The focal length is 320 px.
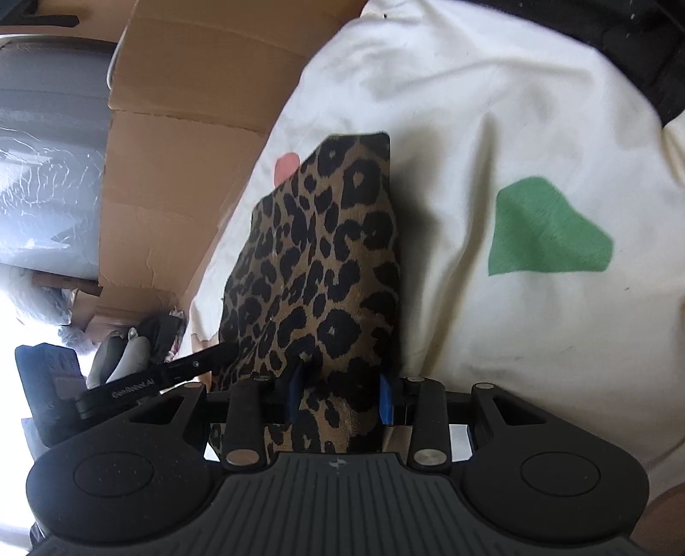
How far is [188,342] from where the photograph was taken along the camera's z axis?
50.5 centimetres

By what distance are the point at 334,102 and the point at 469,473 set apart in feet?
0.821

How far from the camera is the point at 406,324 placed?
0.144 metres

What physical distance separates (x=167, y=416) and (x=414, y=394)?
0.236ft

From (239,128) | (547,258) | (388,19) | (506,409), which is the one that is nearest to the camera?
(506,409)

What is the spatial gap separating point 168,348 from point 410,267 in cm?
66.7

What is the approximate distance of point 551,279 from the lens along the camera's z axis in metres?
0.094

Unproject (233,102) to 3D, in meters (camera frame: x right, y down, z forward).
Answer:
(-0.121, -0.211, 0.300)

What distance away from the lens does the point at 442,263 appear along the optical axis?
13.3 centimetres

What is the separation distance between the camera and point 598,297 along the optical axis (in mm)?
77

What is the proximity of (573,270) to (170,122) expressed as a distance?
1.302ft

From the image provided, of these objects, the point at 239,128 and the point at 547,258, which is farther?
the point at 239,128

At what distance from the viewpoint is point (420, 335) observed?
13.7 centimetres

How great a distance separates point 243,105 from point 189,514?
0.378m

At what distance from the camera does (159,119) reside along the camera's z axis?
283mm

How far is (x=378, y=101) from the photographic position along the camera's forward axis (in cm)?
17.6

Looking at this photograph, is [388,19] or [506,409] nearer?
[506,409]

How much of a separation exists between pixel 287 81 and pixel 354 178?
0.260 metres

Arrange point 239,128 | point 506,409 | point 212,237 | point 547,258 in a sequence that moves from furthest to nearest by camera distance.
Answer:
1. point 212,237
2. point 239,128
3. point 547,258
4. point 506,409

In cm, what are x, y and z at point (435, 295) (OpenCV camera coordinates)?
(4.3, 0.4, 13.4)

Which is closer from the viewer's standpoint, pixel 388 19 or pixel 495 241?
pixel 495 241

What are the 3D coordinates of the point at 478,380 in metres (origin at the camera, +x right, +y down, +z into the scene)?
(0.056, 0.037, 0.113)

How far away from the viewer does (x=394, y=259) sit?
119mm
